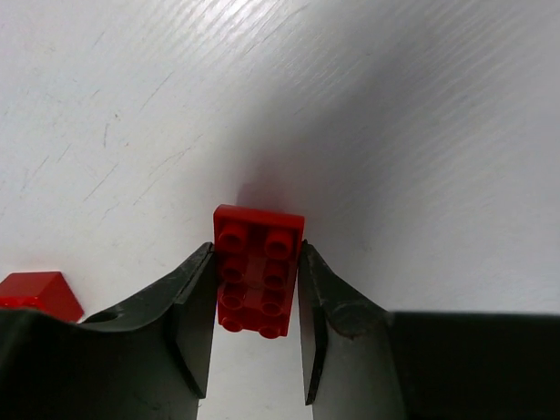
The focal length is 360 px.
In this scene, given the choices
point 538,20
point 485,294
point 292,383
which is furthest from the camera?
point 292,383

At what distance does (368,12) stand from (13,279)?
20.9 cm

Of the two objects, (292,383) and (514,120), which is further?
(292,383)

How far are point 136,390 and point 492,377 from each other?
0.184 ft

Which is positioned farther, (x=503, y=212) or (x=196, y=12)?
(x=503, y=212)

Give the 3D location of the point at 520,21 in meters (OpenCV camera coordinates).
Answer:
(0.071, -0.056, 0.106)

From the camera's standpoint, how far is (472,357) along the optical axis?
0.031 metres

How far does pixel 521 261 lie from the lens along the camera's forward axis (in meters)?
0.151

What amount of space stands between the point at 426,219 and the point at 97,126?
136 mm

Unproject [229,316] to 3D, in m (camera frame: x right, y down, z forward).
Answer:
(-0.022, 0.046, 0.153)

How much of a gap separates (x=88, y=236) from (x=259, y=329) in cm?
9.4

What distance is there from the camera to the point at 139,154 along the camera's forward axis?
143mm

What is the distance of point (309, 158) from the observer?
13.6 centimetres

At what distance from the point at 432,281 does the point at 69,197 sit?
0.553ft

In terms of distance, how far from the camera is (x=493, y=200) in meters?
0.138

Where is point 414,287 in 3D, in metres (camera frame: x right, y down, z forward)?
(0.062, 0.036, 0.165)

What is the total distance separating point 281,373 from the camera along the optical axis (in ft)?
0.692

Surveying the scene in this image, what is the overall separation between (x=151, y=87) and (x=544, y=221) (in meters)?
0.158

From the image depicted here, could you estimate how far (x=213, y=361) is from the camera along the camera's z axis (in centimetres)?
21.2

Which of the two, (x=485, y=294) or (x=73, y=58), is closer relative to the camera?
(x=73, y=58)

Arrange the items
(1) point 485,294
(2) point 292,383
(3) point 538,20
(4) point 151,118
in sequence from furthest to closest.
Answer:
1. (2) point 292,383
2. (1) point 485,294
3. (4) point 151,118
4. (3) point 538,20

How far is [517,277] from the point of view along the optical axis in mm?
155

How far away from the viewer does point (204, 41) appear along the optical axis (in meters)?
0.118
